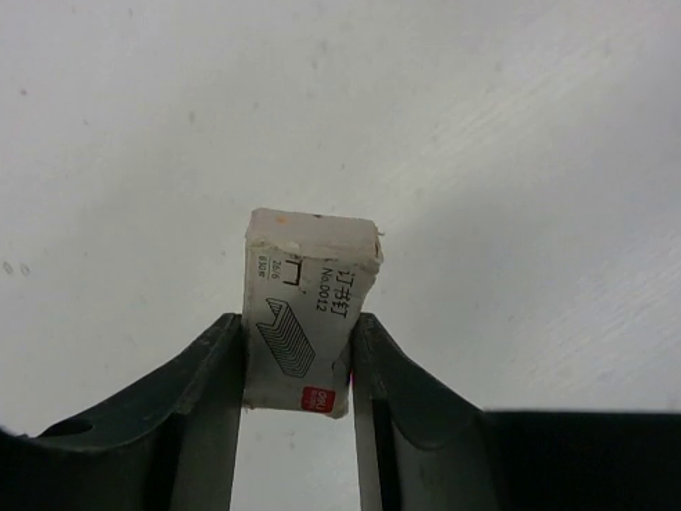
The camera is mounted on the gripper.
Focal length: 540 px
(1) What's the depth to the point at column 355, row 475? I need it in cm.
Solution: roughly 27.7 cm
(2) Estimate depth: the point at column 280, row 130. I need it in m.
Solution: roughly 0.275 m
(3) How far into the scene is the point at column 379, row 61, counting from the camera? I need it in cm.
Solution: roughly 26.4 cm
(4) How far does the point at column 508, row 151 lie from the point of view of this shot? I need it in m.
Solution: roughly 0.255 m
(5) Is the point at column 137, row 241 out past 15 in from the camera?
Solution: no
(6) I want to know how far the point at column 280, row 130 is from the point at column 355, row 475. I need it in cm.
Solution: roughly 18.1 cm
